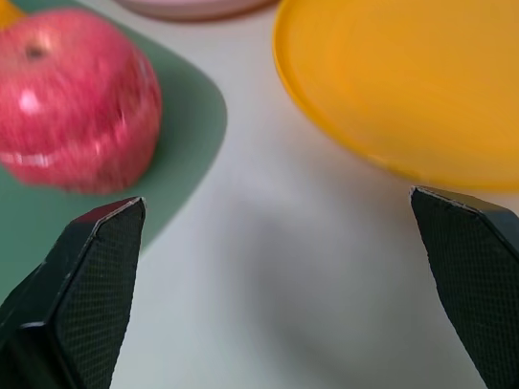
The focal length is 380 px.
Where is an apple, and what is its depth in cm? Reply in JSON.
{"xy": [63, 100], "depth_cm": 13.8}
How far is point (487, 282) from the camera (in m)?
0.070
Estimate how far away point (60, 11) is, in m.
0.158
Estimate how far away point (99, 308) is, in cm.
6.9
